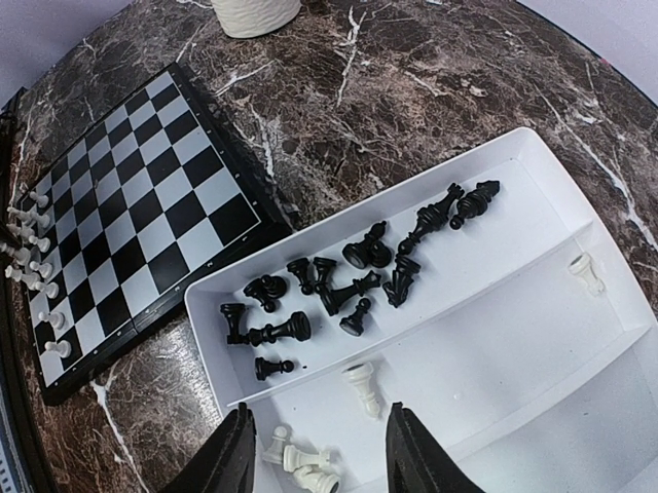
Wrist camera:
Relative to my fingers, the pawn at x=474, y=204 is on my right.
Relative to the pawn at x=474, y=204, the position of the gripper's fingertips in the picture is lower.
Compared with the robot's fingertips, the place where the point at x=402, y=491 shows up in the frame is lower.
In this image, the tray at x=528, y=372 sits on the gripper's right.
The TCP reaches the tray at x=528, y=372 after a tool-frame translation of 0.132 m right, 0.065 m down and 0.073 m forward.
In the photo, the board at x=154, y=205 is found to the left of the gripper.
